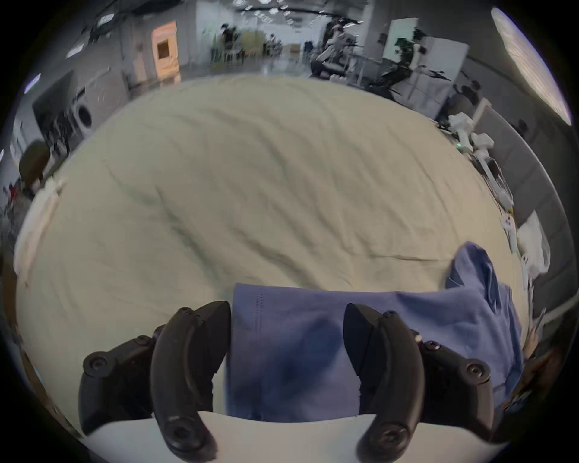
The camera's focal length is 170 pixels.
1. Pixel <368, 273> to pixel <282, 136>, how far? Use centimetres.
around 19.1 cm
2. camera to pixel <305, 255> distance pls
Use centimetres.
around 12.6 cm
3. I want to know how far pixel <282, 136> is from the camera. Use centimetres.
around 20.3 cm
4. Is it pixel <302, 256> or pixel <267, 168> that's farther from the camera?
pixel <267, 168>
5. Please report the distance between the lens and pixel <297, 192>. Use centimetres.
around 15.5 cm
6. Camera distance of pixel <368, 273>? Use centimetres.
around 12.4 cm
